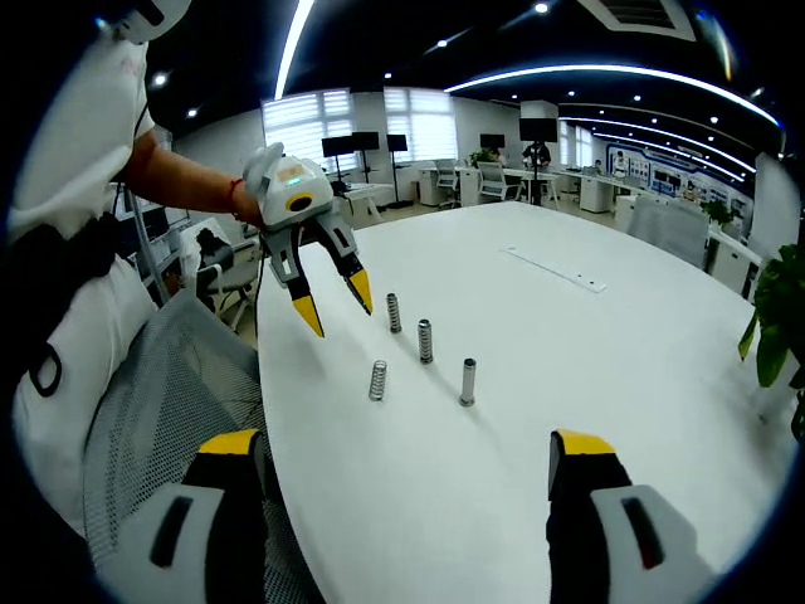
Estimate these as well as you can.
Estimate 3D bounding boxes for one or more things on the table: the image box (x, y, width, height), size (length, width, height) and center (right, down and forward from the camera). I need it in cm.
1. silver metal pin: [459, 359, 18, 47]; [1.3, 0.7, 5.7]; [6.5, 8.2, 24.9] cm

